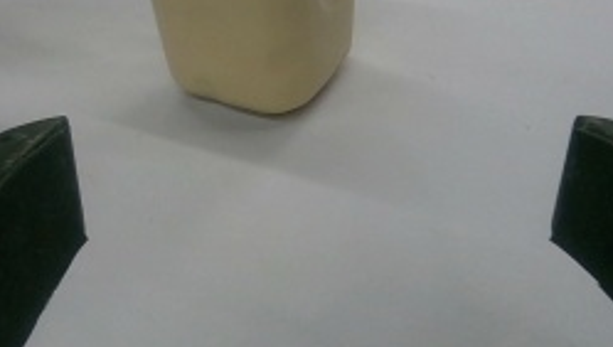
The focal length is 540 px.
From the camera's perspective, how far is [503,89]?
0.282m

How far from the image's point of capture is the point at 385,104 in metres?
0.277

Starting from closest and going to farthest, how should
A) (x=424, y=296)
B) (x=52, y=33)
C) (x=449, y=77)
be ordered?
(x=424, y=296) → (x=449, y=77) → (x=52, y=33)

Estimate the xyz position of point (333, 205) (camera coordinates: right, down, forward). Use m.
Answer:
(0.011, 0.013, 0.224)

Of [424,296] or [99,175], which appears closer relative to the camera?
[424,296]

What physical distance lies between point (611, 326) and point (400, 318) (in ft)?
0.219

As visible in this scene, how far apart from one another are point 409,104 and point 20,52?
0.251 meters

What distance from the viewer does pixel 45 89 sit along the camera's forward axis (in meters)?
0.302

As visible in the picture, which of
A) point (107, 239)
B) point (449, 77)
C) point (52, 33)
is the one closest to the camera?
point (107, 239)

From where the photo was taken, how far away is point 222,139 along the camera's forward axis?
26.1cm

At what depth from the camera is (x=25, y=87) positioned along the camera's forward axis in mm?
306

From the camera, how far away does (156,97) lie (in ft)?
0.954

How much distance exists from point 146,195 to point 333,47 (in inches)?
4.63

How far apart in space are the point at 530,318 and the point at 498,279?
0.057ft

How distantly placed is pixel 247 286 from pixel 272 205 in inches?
1.63

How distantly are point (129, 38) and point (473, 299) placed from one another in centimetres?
27.1

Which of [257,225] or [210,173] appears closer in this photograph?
[257,225]

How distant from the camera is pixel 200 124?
0.889 ft

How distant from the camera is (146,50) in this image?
0.331m

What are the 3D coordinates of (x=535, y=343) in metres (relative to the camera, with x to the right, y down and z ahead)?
(0.072, 0.053, 0.174)

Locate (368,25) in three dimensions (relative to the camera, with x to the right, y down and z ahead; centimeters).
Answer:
(3.9, -9.5, 34.3)

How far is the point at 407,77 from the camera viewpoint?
296 mm
